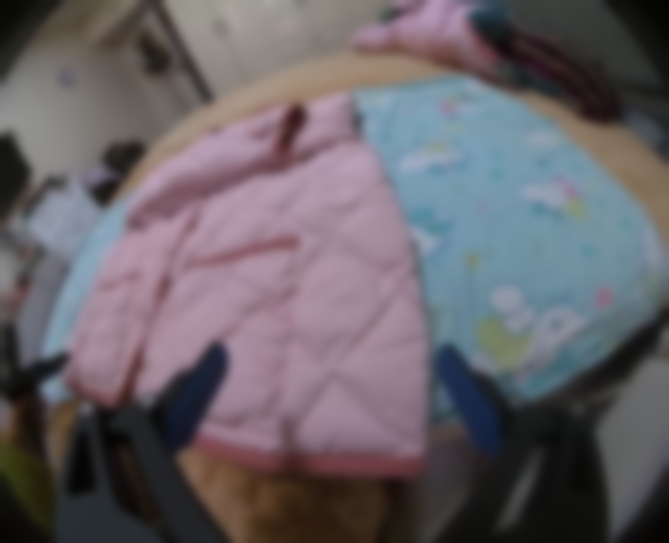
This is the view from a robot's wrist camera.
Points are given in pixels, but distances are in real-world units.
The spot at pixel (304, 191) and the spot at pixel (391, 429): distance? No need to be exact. 23cm
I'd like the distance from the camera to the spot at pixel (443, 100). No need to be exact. 41cm
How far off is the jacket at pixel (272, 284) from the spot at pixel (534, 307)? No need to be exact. 21cm
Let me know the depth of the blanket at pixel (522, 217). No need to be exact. 20cm
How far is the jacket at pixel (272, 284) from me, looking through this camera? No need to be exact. 20cm
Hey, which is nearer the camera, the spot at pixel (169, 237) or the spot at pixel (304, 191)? The spot at pixel (304, 191)
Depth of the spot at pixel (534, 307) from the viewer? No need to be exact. 16cm
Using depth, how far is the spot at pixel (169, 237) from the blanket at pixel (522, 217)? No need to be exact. 45cm
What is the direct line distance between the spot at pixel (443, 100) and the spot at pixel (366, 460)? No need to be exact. 59cm
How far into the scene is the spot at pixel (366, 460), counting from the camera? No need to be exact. 11cm
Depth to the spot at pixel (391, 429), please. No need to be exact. 12cm
